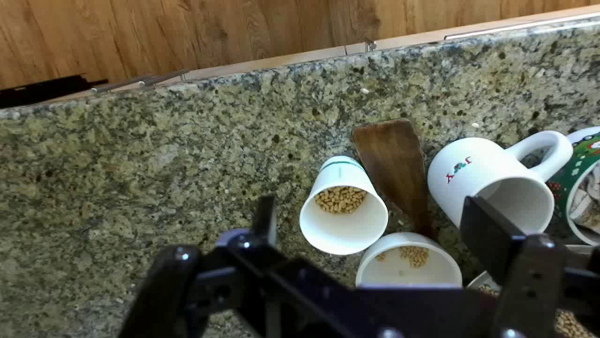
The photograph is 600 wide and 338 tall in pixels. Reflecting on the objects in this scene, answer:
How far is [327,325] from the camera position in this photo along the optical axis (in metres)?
0.076

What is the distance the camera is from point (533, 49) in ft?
1.241

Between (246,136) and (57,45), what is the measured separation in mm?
1267

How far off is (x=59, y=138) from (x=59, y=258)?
0.723 feet

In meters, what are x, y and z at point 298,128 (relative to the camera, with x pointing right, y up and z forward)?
(-0.006, 0.052, 0.436)

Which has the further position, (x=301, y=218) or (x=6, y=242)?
(x=6, y=242)

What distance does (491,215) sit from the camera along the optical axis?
5.37 inches

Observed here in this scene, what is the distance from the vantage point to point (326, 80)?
0.410m

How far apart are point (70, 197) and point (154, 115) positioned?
0.203 m

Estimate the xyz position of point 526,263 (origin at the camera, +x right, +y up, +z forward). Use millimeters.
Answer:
(63, -26, 97)

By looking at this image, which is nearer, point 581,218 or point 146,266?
point 581,218

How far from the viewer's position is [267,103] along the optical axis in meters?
0.427

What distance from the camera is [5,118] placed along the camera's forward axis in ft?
1.560

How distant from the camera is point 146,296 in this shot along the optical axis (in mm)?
89

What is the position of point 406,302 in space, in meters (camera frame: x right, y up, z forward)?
(0.027, -0.035, 0.090)

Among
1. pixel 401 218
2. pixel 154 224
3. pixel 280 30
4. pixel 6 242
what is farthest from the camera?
pixel 280 30

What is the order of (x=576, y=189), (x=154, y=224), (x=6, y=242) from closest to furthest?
(x=576, y=189) < (x=154, y=224) < (x=6, y=242)

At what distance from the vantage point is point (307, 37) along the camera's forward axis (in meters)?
1.207

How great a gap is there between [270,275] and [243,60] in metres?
1.257

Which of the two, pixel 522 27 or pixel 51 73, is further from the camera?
pixel 51 73

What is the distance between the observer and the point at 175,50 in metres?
1.262

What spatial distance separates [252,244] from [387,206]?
0.380 metres

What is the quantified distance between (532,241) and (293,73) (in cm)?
33.6
